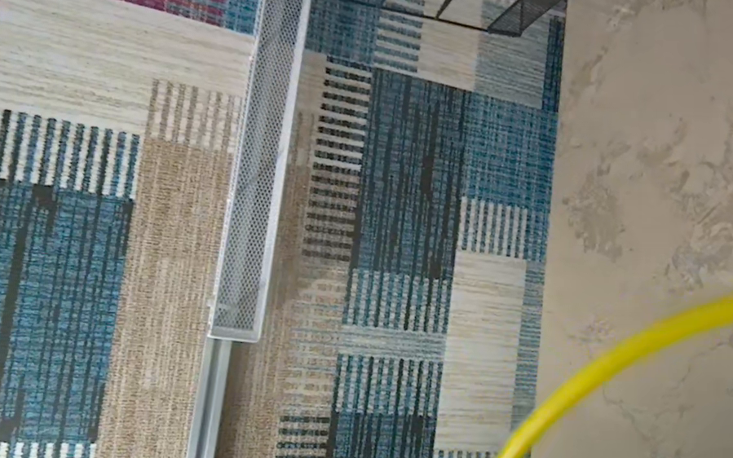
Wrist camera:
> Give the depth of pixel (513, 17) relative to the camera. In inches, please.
24.3 inches from the camera.
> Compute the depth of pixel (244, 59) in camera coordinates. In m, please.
It's roughly 0.717 meters from the lens.
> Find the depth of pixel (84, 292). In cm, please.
Somewhere near 66.6 centimeters.
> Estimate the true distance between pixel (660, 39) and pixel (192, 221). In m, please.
About 0.553 meters.
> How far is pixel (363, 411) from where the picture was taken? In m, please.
0.716 meters from the camera.
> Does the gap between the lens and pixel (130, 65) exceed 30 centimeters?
yep
